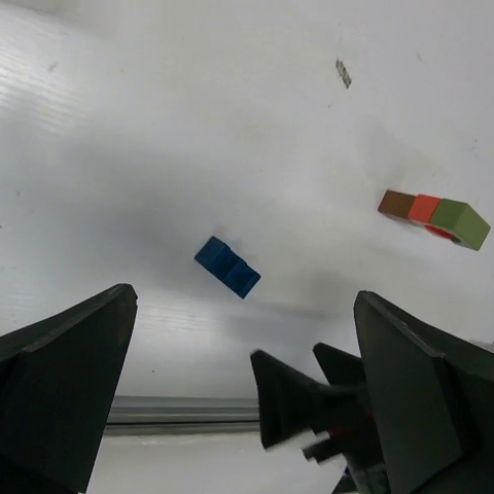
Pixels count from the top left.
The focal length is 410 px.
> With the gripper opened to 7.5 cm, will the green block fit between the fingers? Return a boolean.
true
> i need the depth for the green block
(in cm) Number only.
40.3
